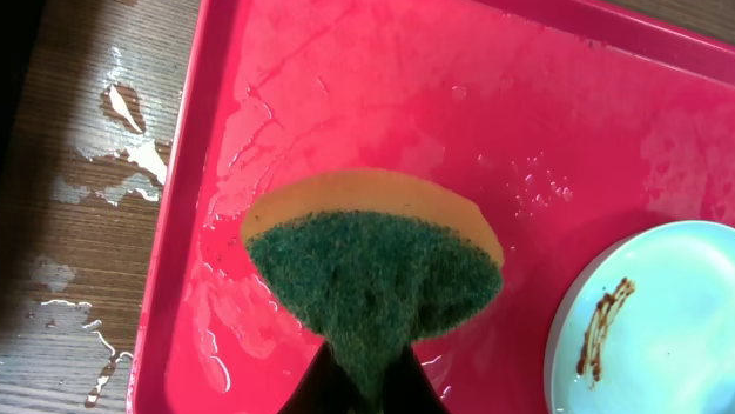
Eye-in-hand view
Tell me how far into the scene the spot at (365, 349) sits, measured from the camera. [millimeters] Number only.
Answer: 72
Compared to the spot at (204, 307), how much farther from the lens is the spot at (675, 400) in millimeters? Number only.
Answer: 53
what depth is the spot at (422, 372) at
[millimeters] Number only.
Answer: 70
